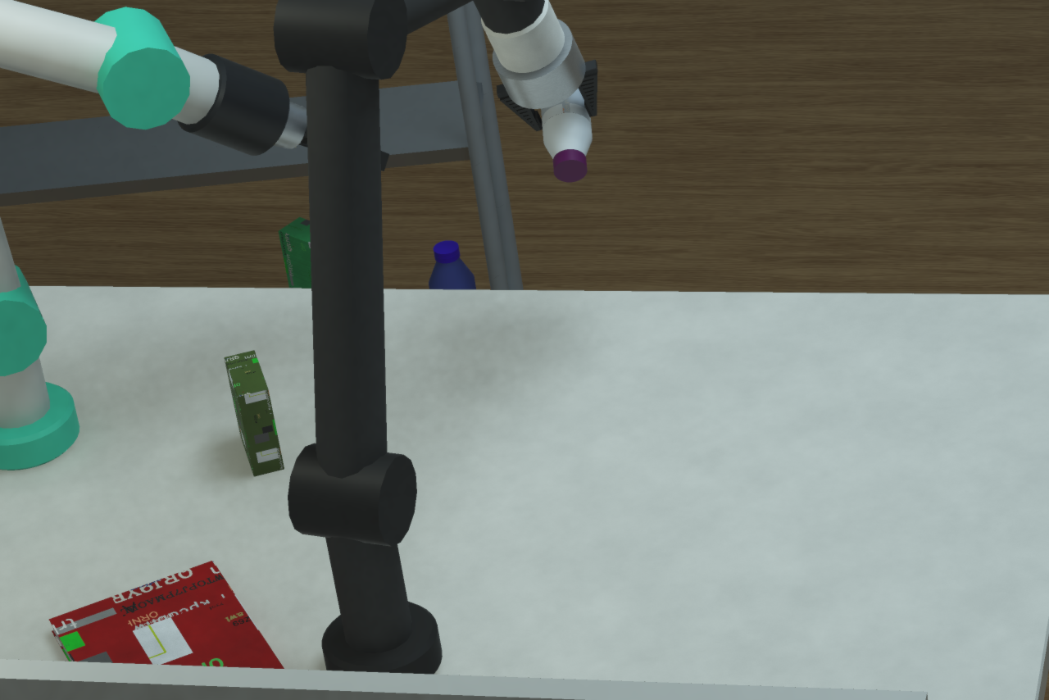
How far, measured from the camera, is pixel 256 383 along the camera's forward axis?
335.9 cm

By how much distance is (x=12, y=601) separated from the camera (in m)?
3.28

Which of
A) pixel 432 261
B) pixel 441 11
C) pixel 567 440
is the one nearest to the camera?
pixel 441 11

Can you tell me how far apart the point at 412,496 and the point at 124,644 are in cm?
31.1

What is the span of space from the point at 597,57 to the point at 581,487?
8.075ft

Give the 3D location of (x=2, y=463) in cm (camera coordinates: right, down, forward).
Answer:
(-48.1, 10.5, 344.7)

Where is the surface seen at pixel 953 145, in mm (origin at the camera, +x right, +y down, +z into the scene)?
(614, -293, 5355)

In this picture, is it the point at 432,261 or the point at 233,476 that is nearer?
the point at 233,476

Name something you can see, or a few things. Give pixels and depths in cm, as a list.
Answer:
- box (254, 413): 335.9 cm

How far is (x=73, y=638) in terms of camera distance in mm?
3201

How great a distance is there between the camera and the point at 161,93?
3.26m

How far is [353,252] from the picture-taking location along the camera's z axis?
295.2 cm

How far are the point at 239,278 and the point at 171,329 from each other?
168.5 centimetres

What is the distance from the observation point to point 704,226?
5.26 metres

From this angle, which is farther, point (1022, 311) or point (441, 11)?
point (1022, 311)

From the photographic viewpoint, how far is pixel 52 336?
11.947 ft

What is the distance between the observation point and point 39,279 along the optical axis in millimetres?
5375

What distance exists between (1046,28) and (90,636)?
9.065 ft
